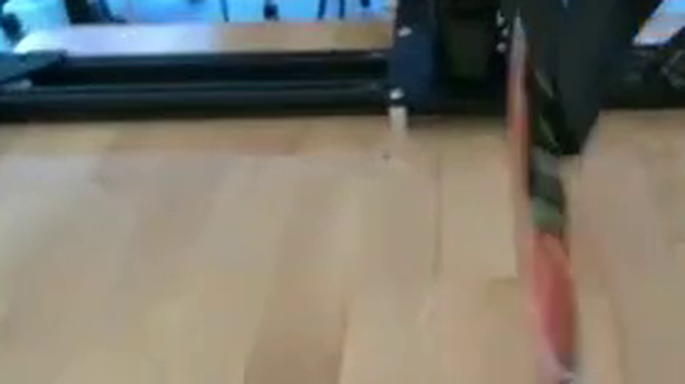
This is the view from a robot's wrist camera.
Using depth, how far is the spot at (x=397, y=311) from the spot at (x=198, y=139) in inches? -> About 9.5 in.
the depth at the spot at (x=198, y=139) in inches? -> About 24.0 in.
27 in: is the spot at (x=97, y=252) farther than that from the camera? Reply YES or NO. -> NO.
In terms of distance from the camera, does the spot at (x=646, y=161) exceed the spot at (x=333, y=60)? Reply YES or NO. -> NO.
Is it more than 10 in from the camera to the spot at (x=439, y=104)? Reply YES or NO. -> YES.
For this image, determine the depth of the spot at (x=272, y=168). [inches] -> About 22.2 in.
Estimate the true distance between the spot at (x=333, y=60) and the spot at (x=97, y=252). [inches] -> About 9.6 in.
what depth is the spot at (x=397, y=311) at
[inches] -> About 17.0 in.
